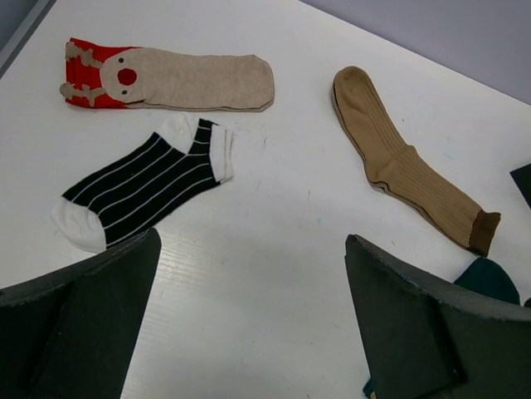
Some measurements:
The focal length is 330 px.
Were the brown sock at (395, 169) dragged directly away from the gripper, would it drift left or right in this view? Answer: right
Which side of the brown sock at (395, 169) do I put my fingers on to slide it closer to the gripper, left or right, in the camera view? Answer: right
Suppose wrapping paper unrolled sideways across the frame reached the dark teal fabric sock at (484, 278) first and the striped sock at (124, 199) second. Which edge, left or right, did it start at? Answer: right
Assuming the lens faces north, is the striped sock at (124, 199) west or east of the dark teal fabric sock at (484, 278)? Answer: west
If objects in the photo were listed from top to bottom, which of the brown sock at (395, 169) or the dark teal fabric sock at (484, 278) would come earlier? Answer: the brown sock
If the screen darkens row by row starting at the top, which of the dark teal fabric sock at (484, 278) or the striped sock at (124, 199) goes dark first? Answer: the striped sock
